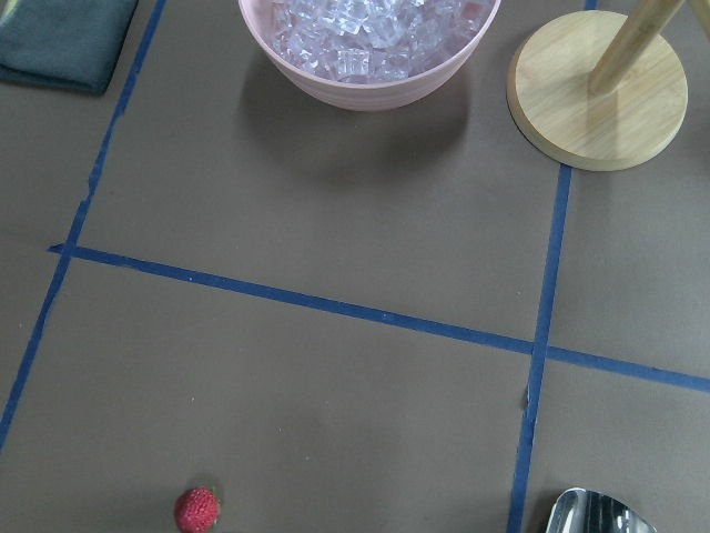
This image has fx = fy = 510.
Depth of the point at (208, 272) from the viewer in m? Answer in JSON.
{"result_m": 0.427}
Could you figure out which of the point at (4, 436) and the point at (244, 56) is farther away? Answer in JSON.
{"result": "point at (244, 56)"}
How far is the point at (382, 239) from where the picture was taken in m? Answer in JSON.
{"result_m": 0.426}
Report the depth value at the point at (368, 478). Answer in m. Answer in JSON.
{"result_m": 0.382}
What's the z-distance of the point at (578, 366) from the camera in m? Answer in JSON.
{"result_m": 0.393}
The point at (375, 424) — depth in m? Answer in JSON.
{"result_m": 0.391}
